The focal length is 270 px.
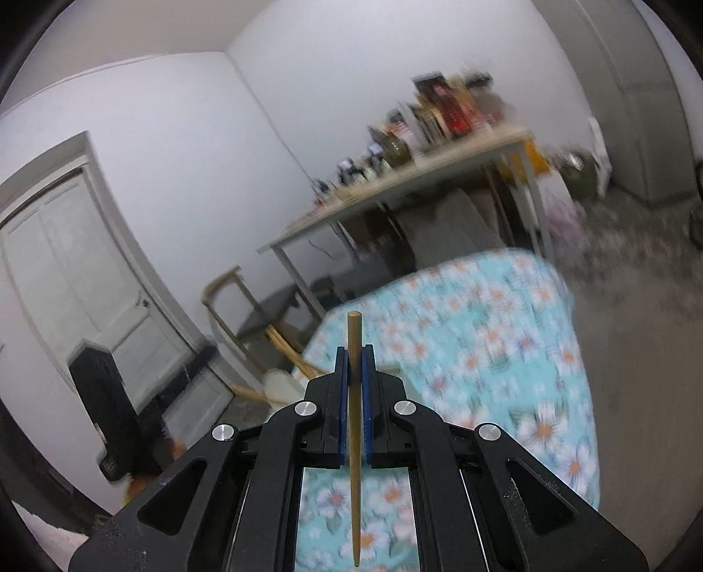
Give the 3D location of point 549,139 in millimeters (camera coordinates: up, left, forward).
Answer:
(1109, -1415, 1403)

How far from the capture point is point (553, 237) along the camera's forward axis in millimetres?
1217

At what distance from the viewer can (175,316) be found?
137.9cm

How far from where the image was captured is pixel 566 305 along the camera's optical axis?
37.9 centimetres

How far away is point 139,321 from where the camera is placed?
1.228m

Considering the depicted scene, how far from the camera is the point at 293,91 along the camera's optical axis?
1.886m

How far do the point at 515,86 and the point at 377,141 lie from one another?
3.776ft

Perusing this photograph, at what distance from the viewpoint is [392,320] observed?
59.4 cm

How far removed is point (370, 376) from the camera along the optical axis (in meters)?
0.097

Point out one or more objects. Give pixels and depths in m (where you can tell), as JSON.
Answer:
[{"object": "white spoon", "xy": [281, 379], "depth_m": 0.356}, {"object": "table", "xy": [483, 352], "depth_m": 0.378}, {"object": "white door", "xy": [79, 281]}]

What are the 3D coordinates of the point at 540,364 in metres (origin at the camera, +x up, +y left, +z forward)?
(-0.102, -0.248, 0.299)

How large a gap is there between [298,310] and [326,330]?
134.9 centimetres

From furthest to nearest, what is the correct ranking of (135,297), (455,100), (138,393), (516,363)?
(135,297) > (138,393) > (455,100) > (516,363)

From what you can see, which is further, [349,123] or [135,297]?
[349,123]

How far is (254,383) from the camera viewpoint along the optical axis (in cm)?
155.0

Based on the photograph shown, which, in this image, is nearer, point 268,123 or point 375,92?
point 375,92

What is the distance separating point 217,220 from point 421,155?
51.67 inches

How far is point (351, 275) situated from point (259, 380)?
3.021 ft
